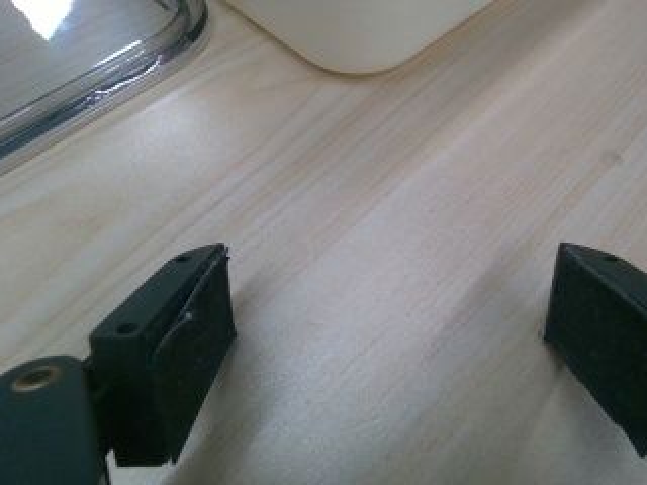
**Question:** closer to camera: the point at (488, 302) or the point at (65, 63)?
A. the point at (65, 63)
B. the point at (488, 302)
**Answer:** B

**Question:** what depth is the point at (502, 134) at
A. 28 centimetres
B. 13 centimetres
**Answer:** B

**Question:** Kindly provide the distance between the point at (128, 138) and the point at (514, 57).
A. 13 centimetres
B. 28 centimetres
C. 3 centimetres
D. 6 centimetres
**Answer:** A

